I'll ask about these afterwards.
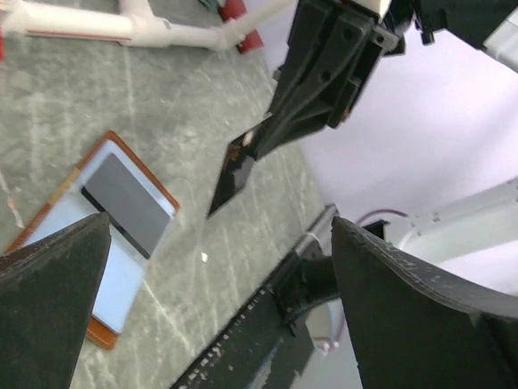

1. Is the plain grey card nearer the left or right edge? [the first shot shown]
left
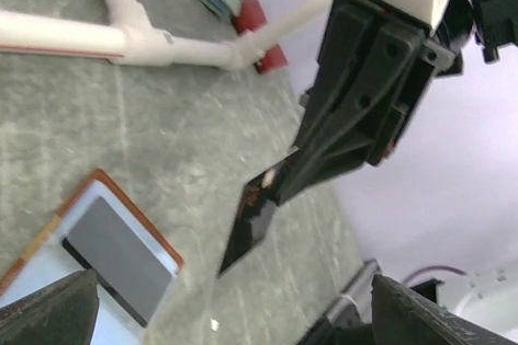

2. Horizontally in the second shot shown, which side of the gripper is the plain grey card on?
left
